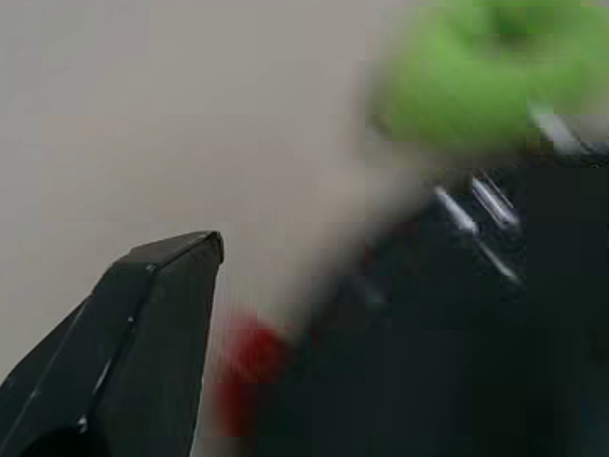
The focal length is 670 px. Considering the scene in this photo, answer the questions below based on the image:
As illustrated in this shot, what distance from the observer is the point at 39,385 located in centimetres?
6.7

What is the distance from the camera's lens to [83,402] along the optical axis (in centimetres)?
6.4

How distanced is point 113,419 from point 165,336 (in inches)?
0.58

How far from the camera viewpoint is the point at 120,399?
67 millimetres

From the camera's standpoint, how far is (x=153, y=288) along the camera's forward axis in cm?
7.7

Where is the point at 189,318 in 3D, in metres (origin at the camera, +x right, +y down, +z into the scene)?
(-0.015, 0.012, 0.089)

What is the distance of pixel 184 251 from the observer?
3.49 inches

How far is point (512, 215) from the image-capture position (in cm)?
15.1

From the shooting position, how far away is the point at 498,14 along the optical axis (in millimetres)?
190

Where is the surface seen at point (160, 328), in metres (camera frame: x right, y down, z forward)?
(-0.016, 0.011, 0.077)

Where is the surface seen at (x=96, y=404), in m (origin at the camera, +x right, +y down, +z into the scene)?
(-0.019, 0.016, 0.064)

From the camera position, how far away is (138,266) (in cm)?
8.0

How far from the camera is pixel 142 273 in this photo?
7.9 centimetres
